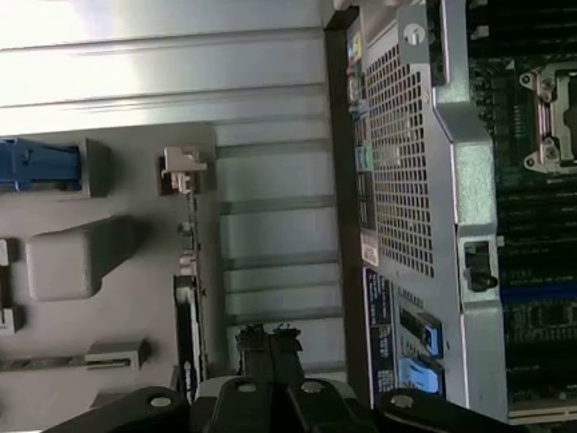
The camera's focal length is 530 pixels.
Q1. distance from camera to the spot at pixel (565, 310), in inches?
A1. 14.9 in

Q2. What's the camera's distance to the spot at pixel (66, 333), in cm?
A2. 35.5 cm

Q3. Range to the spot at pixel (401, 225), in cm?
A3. 27.7 cm

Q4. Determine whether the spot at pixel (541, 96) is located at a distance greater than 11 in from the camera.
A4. yes

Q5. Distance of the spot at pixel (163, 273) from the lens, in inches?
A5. 14.2 in

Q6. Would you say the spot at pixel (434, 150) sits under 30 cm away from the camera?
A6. yes

